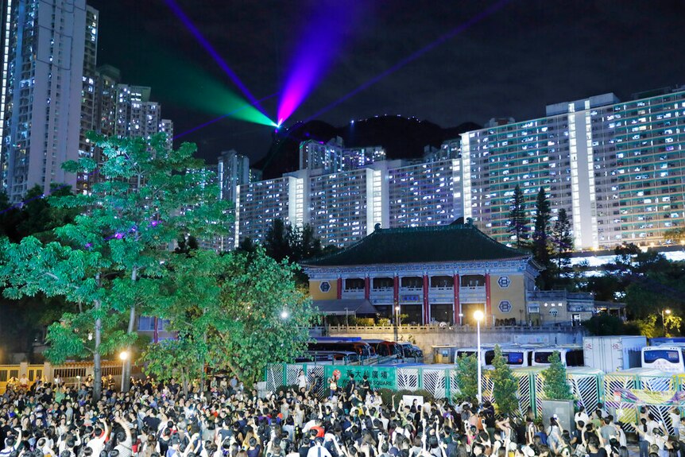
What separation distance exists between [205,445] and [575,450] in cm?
705

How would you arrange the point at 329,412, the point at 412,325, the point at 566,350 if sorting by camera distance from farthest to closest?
1. the point at 412,325
2. the point at 566,350
3. the point at 329,412

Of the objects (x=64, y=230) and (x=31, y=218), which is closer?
(x=64, y=230)

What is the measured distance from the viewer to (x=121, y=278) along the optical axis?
78.6 ft

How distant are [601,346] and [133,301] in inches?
725

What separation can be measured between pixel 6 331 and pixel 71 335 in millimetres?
13116

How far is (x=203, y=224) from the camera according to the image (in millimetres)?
23000

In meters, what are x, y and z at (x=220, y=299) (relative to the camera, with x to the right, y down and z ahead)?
(-4.81, 2.79, 24.33)

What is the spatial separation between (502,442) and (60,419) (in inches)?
384

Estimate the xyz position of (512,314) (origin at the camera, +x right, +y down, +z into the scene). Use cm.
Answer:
(1377, 693, 4988)

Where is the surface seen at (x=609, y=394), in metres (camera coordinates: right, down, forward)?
(7.84, 4.87, 18.09)

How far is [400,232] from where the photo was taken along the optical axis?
5781cm

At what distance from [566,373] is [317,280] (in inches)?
1518

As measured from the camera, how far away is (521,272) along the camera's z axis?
163 ft

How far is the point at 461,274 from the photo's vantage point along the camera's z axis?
51719 millimetres

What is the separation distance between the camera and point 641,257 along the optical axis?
72.1m

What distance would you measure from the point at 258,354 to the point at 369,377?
14.0ft

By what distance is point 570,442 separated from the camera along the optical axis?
12297mm

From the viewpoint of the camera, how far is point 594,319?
162ft

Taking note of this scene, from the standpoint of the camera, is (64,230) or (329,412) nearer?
(329,412)

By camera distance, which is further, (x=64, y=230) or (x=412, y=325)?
(x=412, y=325)

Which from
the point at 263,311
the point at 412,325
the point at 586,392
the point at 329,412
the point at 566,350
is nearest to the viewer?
the point at 329,412

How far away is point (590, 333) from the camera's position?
47250 millimetres
